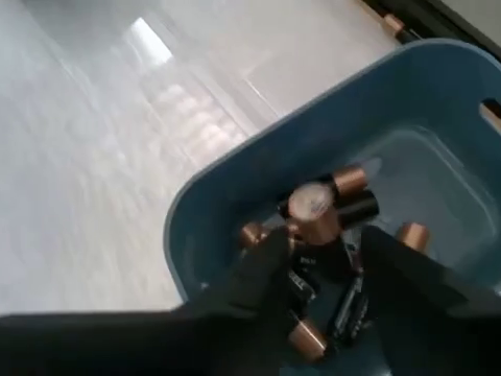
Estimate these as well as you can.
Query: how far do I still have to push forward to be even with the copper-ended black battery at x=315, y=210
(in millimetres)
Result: 45
